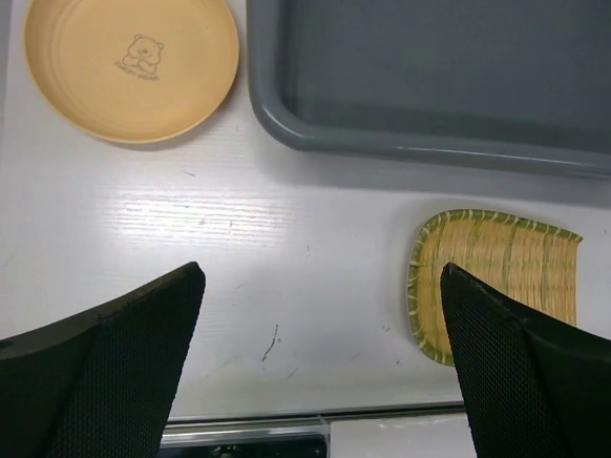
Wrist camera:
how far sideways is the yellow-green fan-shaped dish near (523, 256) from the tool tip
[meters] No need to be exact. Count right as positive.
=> +0.22
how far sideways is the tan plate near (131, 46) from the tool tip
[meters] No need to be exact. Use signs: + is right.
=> -0.21
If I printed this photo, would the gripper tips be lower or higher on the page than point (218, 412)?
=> higher
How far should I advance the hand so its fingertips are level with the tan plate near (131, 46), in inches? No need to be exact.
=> 13
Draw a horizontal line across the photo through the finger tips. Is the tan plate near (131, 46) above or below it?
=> above
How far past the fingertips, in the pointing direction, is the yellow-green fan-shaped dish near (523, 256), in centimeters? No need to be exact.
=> 19
